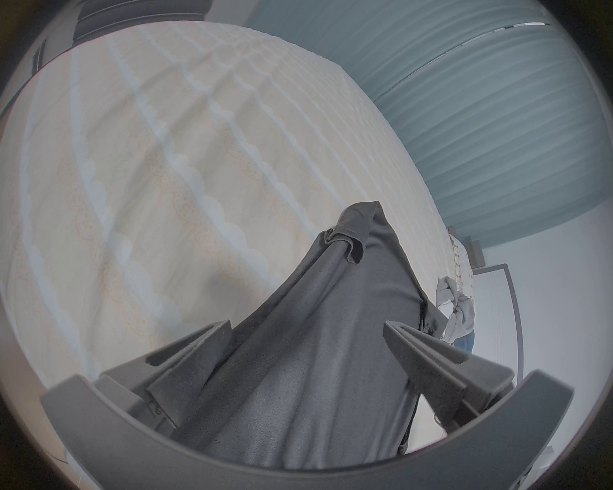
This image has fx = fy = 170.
How far is pixel (190, 260) from me, looking through this camera?
A. 104 mm
B. 70 mm
Answer: A
What is the distance between the camera and pixel (187, 249)?
A. 104 mm
B. 207 mm
C. 410 mm
Answer: A
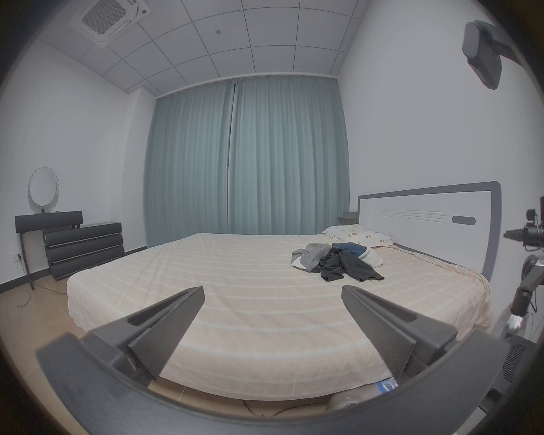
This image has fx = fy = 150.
How far is pixel (235, 96) from me, looking through this camera?
A. 1877 mm
B. 1300 mm
C. 901 mm
D. 2709 mm
Answer: A
What is the distance between the camera and pixel (348, 181)?
A. 1916 mm
B. 3891 mm
C. 7902 mm
D. 943 mm
Answer: A
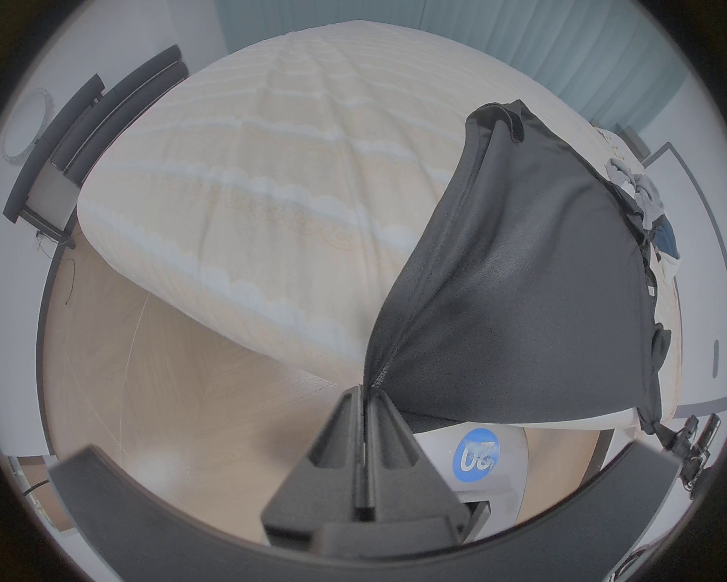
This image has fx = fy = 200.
How far is pixel (357, 179) from me, looking through this camera?
A. 216 mm
B. 131 mm
Answer: B
What is the distance between the camera and pixel (510, 176)?
A. 145 mm
B. 210 mm
Answer: A
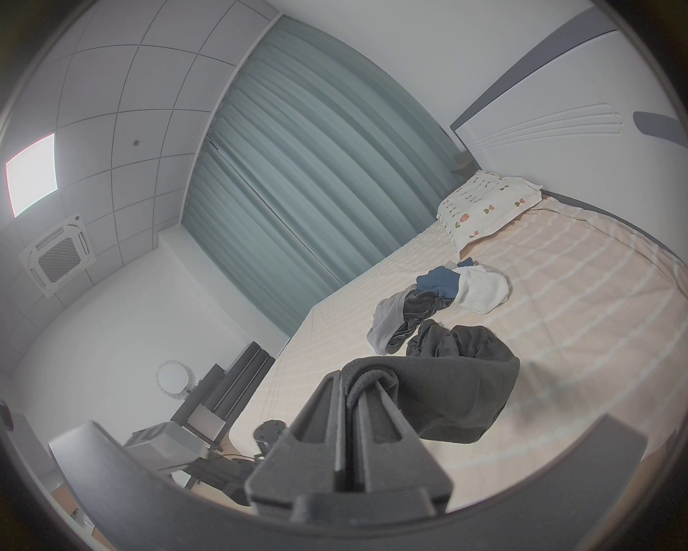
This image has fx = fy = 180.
How far is pixel (236, 299) from me, looking through this camera?
A. 2780 mm
B. 5161 mm
Answer: A
What is the distance between the camera and pixel (503, 305)?
A. 214 mm
B. 385 mm
Answer: B
